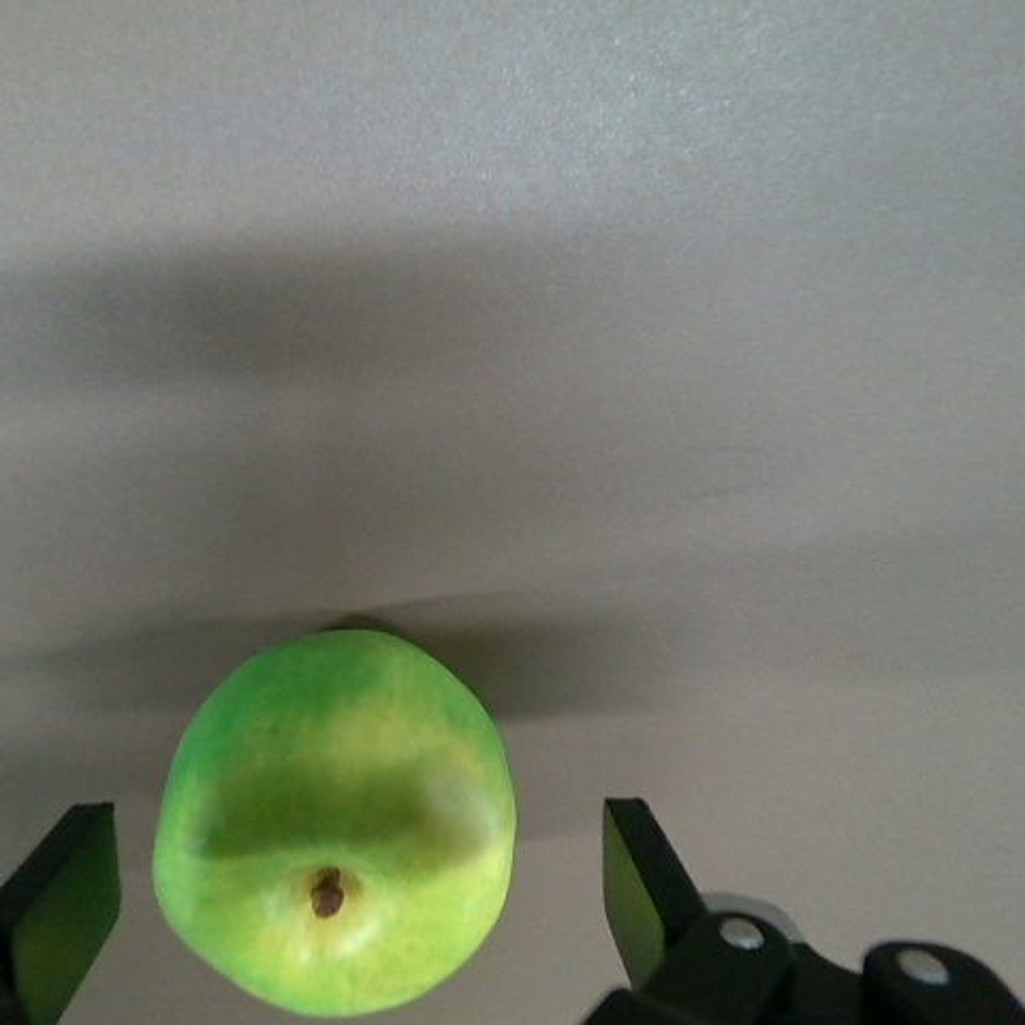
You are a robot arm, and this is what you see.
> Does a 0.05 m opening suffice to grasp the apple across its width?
no
